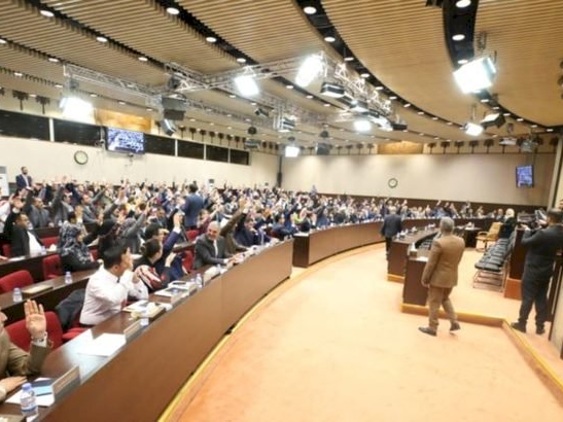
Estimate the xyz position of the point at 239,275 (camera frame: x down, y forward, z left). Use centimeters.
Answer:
(82, 423, 54)

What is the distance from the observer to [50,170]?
1237 cm

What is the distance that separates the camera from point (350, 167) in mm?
21929

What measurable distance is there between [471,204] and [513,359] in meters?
16.1

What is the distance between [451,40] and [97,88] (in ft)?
29.6

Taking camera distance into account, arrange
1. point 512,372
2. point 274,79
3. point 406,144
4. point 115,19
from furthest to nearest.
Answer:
point 406,144, point 274,79, point 115,19, point 512,372

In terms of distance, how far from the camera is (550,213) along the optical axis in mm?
3980

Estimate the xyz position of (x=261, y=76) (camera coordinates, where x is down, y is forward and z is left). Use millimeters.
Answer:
(-2870, 7096, 419)

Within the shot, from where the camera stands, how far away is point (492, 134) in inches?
581

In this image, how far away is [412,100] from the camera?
9279 mm

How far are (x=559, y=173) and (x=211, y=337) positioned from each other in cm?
1512

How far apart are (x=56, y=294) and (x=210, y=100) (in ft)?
28.9

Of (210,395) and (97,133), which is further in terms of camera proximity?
(97,133)

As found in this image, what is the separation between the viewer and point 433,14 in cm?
458

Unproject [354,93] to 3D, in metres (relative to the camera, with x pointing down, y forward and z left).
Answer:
(-2.77, 7.80, -1.71)

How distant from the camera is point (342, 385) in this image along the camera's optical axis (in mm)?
3197

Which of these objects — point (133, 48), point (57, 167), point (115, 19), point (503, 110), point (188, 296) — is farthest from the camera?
point (57, 167)

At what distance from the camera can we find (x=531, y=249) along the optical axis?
4.13 meters

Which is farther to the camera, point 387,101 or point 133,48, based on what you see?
point 387,101

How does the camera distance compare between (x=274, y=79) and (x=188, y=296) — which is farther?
(x=274, y=79)

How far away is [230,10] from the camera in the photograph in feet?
15.3

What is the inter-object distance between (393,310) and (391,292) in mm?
894

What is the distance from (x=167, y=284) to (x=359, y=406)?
218cm
